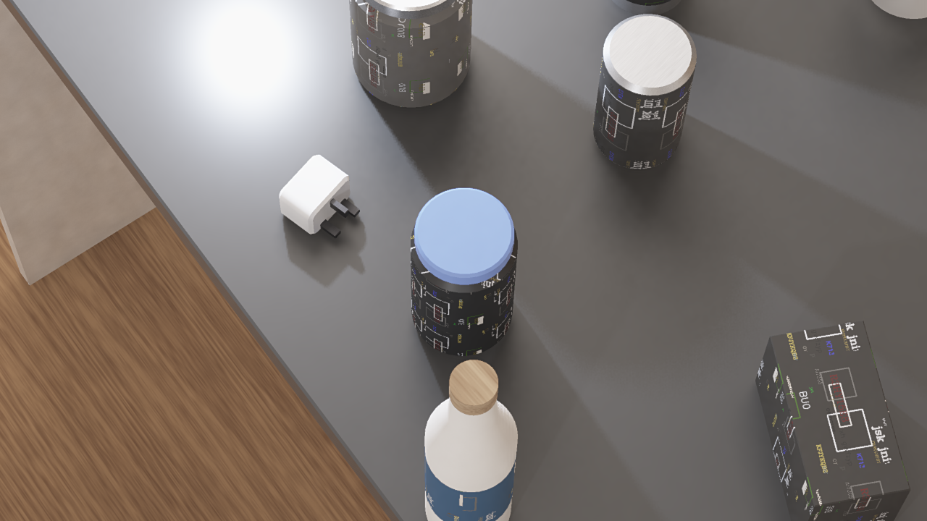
<question>So how far away from us is the plug at pixel <317, 197> in this picture?</question>
<answer>5.7 feet.</answer>
<question>From where this photo was taken, how far away is the bottle at pixel <470, 450>?</question>
<answer>4.9 feet.</answer>
<question>Next, the distance between the point at <831, 423> and the jar at pixel <463, 271>.</question>
<answer>0.9 feet.</answer>
<question>What's the as-the-crow-flies distance from the can at pixel <644, 90> to the plug at pixel <317, 197>?</question>
<answer>0.8 feet.</answer>
<question>Camera distance of the jar at pixel <463, 271>?</question>
<answer>5.2 feet.</answer>
<question>What's the depth of the can at pixel <644, 90> in this frame?</question>
<answer>5.5 feet.</answer>
<question>Out of the point at <330, 218> and the point at <37, 277>, which one is the farther away?</question>
<answer>The point at <37, 277>.</answer>
<question>Is the point at <622, 147> at a shallower depth than the point at <173, 483>? (yes/no)</question>
<answer>Yes.</answer>
